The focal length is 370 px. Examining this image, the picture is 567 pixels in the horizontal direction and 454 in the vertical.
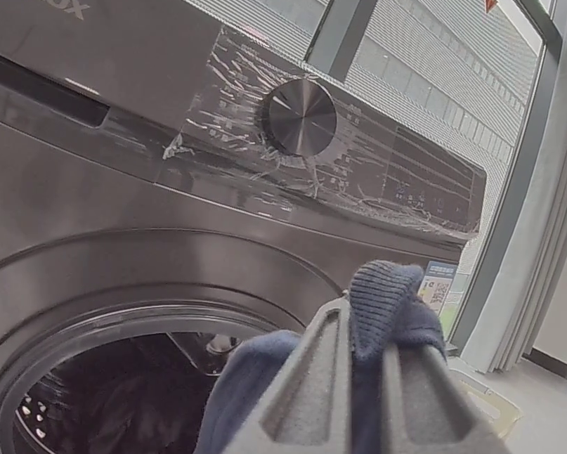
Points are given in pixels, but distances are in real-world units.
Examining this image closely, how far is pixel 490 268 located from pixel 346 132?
77.61 inches

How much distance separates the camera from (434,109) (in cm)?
139.0

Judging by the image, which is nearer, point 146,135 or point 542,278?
point 146,135

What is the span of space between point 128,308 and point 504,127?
6.676 feet

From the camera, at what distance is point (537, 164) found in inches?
65.25

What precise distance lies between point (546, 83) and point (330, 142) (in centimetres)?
216.4

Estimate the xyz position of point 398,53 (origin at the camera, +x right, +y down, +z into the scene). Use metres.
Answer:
(0.412, -0.628, 1.186)

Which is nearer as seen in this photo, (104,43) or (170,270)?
(104,43)

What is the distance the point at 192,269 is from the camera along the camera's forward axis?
0.964 ft

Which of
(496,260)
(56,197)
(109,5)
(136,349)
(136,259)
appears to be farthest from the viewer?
(496,260)

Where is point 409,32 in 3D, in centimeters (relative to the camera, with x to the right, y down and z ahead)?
(46.5, -71.7, 117.7)

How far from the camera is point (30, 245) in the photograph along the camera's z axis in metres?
0.232

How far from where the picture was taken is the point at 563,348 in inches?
79.41

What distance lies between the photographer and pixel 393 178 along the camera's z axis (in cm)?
33.4

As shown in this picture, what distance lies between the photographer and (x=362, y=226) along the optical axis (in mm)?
338

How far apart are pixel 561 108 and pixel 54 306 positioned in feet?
7.339

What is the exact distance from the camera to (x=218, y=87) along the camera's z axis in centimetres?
23.8

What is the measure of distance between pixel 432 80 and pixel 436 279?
1.194m

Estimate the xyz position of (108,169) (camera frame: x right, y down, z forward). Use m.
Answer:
(-0.115, -0.032, 0.233)

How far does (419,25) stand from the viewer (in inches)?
46.62

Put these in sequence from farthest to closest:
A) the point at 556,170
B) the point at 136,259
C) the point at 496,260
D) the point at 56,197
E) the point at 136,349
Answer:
the point at 496,260 > the point at 556,170 > the point at 136,349 > the point at 136,259 > the point at 56,197

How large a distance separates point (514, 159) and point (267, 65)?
208.6 centimetres

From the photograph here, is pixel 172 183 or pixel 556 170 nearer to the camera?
pixel 172 183
